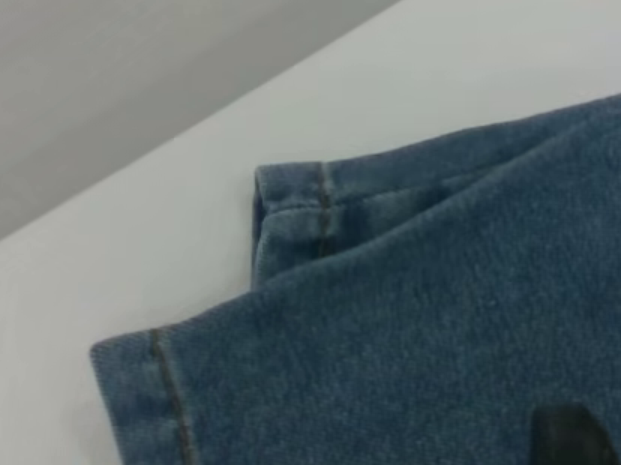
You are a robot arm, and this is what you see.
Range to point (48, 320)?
0.245 m

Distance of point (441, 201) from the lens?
0.229 m

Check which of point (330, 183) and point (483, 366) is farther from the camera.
Point (330, 183)

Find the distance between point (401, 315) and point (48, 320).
0.094 m

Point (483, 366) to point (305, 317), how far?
0.044 m

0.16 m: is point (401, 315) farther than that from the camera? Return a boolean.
True

